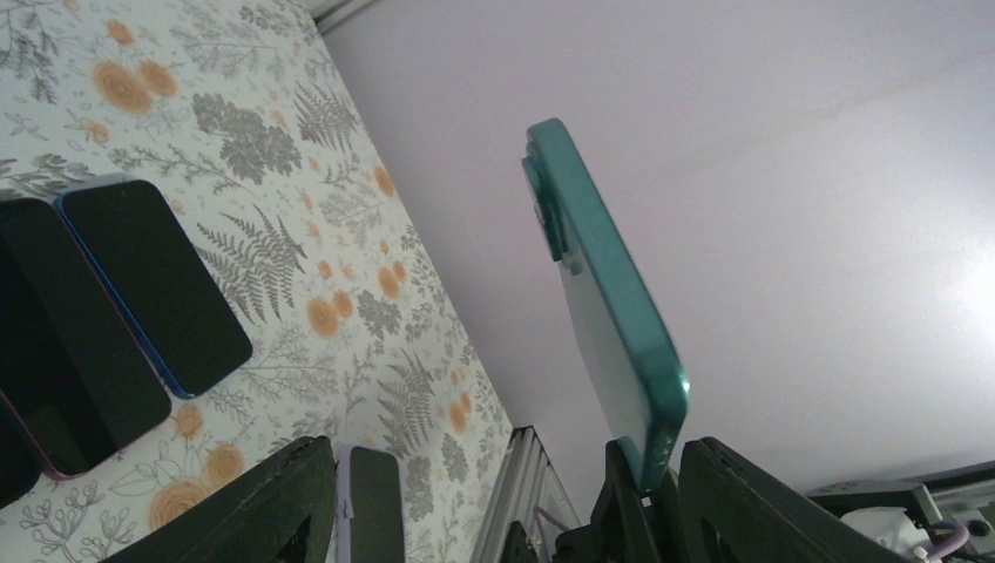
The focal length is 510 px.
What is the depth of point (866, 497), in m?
0.42
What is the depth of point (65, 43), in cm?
34.6
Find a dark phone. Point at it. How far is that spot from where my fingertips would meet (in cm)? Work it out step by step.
Where the fingertips would meet: pixel (509, 463), depth ~ 9.5 cm
Dark phone: pixel (126, 228), depth ~ 32.6 cm
Forward = object depth - fingertip depth = 32.6 - 9.5 = 23.1 cm
Right of the fingertips ~ -24.4 cm
Down from the fingertips ~ -6.8 cm
Straight-line distance = sqrt(forward**2 + right**2 + down**2) = sqrt(23.1**2 + (-24.4)**2 + (-6.8)**2) = 34.3 cm
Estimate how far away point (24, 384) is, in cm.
24.9
